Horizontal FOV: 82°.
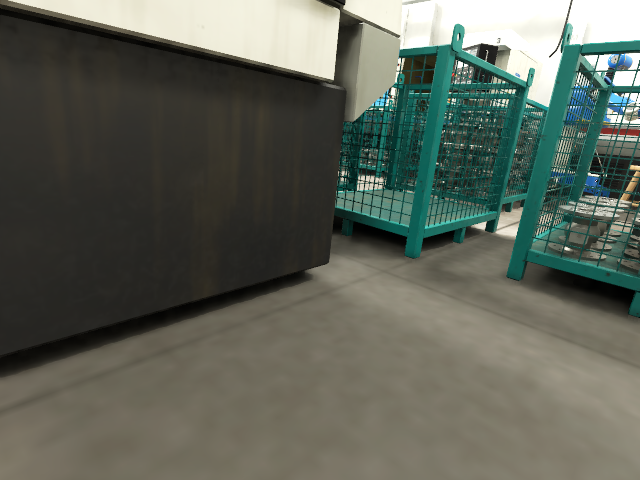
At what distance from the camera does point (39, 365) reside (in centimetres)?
72.6

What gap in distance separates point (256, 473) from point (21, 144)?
25.00 inches

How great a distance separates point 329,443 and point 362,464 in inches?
2.44

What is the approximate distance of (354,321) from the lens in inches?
39.80

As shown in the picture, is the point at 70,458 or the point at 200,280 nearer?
the point at 70,458

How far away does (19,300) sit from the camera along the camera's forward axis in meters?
0.653

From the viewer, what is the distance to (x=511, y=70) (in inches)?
180.29

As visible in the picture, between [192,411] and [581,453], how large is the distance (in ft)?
2.216

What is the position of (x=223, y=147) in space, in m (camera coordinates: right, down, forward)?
(-0.225, -0.216, 0.866)

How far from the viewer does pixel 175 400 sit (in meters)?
0.669

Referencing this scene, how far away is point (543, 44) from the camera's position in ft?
18.662

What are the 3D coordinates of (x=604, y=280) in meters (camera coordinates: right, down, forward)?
(0.959, 0.137, 1.249)

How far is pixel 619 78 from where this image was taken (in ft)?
11.937

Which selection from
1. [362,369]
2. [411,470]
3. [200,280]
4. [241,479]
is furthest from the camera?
[200,280]

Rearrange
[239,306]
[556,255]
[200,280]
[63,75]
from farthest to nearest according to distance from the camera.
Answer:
[556,255], [239,306], [200,280], [63,75]

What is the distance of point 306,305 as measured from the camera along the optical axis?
107.7 centimetres

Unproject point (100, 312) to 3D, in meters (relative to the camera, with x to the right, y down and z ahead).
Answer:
(-0.450, 0.149, 0.760)

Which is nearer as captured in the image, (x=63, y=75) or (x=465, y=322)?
(x=63, y=75)

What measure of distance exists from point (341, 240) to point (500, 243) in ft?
2.914

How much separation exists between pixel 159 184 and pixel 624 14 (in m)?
4.756

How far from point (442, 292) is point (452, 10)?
702.1 cm

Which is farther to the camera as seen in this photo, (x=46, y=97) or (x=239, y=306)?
(x=239, y=306)

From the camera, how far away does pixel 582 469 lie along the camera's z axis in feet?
1.981
